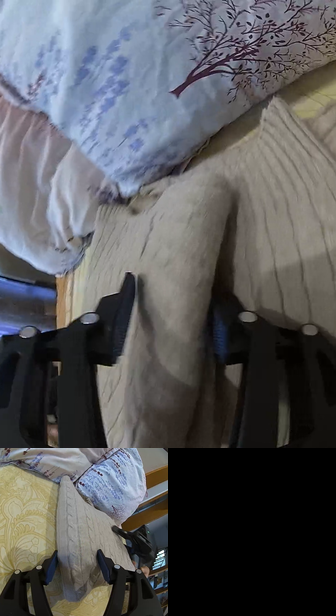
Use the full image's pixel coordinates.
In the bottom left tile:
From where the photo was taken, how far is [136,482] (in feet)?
0.809

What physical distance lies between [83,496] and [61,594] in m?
0.254

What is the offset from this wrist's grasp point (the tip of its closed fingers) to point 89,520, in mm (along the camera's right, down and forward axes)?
(21, -57, 19)

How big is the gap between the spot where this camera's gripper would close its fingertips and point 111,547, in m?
0.082

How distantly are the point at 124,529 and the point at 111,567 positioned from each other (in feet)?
5.708

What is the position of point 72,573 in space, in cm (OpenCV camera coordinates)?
(-1.4, 5.2, 9.0)

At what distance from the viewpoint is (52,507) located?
0.462 feet

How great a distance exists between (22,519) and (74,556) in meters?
0.091

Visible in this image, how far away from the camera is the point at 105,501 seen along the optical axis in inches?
10.26

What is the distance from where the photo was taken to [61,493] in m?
0.146

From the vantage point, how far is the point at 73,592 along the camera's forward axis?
0.269 feet

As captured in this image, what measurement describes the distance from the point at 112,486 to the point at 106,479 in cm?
3.6

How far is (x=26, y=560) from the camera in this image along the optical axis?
7.6 cm

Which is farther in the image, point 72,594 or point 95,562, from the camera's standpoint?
point 95,562

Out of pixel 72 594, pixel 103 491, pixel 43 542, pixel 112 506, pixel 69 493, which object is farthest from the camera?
pixel 112 506

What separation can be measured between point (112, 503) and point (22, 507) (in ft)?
0.936

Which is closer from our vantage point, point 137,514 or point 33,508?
point 33,508

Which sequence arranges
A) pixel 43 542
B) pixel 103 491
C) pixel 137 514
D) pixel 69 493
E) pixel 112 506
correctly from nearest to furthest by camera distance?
pixel 43 542 → pixel 69 493 → pixel 103 491 → pixel 112 506 → pixel 137 514

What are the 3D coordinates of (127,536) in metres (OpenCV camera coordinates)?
(0.118, 0.013, 0.189)

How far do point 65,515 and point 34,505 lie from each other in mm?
58

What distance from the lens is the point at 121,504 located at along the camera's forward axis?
29.6cm

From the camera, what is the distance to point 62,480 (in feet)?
0.530

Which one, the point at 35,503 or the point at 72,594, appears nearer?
the point at 72,594

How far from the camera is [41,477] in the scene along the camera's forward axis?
14.1 centimetres

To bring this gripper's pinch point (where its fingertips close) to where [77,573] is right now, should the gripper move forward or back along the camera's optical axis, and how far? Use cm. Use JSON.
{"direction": "back", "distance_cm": 3.8}

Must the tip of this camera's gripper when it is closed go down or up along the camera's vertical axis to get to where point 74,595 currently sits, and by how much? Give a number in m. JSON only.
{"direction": "down", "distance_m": 0.051}

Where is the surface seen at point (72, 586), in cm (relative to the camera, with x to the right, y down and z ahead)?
(-1.4, 7.0, 8.5)
